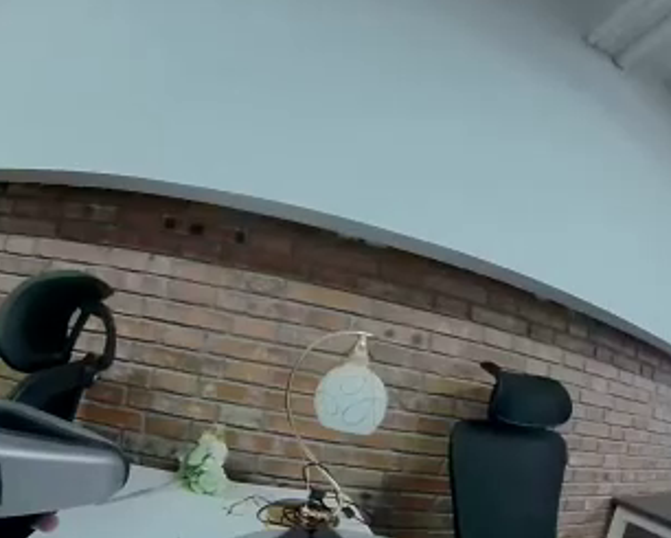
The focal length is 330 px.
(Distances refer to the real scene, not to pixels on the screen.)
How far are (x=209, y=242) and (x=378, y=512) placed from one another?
87.4 cm

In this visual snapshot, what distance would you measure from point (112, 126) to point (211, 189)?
321 mm

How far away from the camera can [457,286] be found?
3.177 feet

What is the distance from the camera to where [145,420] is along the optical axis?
699 mm

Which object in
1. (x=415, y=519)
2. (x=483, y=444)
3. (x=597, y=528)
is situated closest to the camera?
(x=483, y=444)

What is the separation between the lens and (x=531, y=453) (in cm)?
72.8

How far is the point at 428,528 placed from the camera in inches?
30.01

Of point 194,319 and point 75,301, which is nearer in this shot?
point 75,301

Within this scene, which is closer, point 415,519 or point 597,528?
point 415,519

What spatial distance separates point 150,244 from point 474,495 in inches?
39.96

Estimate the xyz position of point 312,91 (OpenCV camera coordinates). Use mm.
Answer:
(-55, -470, 875)

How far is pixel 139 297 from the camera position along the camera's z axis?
2.557ft

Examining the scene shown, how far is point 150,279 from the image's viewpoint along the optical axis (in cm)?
79.7

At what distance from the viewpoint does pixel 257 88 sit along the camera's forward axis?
2.770 ft

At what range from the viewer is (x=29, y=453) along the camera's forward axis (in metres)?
0.09

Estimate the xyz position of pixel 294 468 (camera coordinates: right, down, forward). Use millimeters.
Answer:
(-103, 507, 741)

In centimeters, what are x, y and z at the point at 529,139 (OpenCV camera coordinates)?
(61.3, -44.1, 101.9)

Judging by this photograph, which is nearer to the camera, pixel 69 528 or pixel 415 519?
pixel 69 528

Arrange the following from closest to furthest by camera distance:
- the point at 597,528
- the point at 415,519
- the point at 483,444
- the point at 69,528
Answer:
the point at 69,528
the point at 483,444
the point at 415,519
the point at 597,528

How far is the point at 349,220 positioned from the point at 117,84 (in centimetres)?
71.3

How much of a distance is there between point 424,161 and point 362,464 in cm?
82.4

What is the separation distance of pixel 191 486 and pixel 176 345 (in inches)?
13.80

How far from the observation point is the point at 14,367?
325 millimetres
